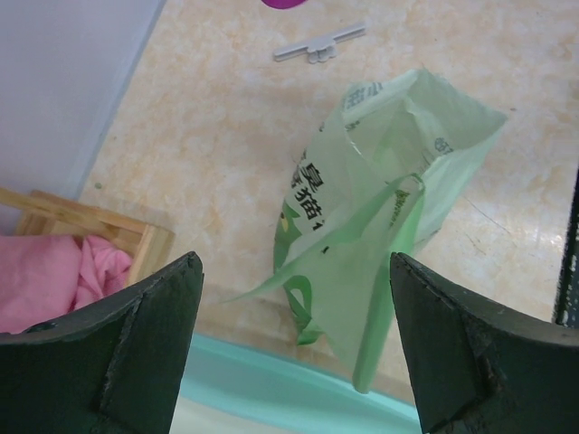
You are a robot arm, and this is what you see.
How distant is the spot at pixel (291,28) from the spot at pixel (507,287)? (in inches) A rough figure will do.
roughly 20 in

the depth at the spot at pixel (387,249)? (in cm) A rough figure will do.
roughly 16 cm

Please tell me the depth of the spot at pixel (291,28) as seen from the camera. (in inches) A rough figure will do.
roughly 23 in

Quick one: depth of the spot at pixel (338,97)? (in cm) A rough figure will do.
roughly 53 cm

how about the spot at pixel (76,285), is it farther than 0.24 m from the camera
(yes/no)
yes

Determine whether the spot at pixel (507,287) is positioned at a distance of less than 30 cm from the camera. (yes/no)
no

